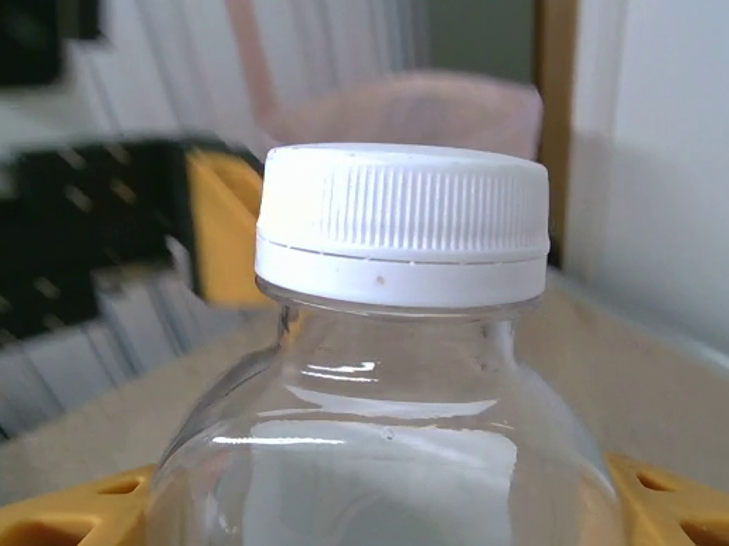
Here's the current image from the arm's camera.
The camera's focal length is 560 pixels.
Question: What's the depth to the surface at <624, 33>?
Answer: 0.650 metres

Question: The surface at <610, 326> is less than 0.5 metres from camera, true? (yes/no)
Answer: No

Question: Which of the surface at <37, 490> and the surface at <2, 430> is at the front, depth-wise?
Answer: The surface at <37, 490>

